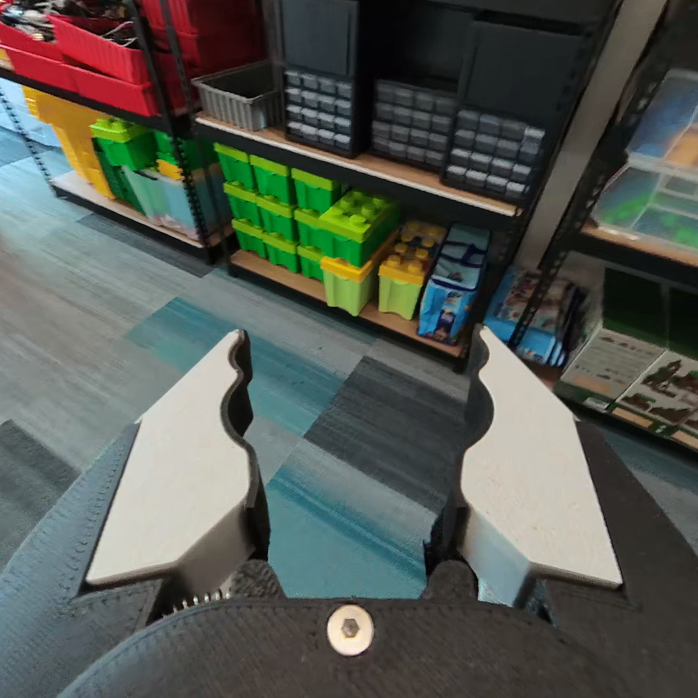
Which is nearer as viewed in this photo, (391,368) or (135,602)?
(135,602)

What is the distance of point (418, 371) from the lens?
1.563 meters

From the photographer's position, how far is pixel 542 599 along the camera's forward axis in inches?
2.18

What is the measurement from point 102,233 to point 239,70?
119.6 centimetres

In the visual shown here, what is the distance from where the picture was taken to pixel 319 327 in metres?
1.716

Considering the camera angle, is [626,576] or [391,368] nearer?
[626,576]

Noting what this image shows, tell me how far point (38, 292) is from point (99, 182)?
70.9 cm

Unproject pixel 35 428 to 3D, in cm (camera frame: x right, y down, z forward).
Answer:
(-107.0, 27.6, 135.6)

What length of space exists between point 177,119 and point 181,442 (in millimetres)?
1798

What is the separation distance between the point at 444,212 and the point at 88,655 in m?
1.239

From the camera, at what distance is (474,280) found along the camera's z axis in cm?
136.9

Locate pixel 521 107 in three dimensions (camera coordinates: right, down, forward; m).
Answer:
(0.414, -0.568, 0.918)

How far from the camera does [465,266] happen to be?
142.4cm

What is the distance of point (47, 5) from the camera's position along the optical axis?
5.082 feet

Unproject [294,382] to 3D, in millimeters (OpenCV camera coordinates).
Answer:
(-206, 136, 1510)

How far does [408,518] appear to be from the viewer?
3.846 ft

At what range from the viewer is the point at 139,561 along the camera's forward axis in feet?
0.204

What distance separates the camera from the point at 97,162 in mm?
2107

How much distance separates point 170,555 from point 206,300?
6.134 feet

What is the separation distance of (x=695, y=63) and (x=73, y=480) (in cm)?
195.7
